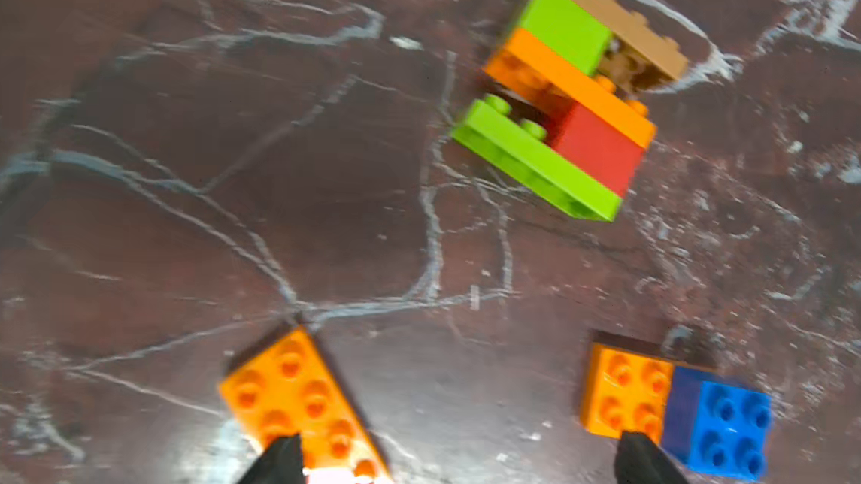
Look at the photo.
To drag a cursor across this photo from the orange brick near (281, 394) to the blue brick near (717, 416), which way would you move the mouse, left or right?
right
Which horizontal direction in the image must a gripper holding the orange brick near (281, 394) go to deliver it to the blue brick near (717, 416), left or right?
right
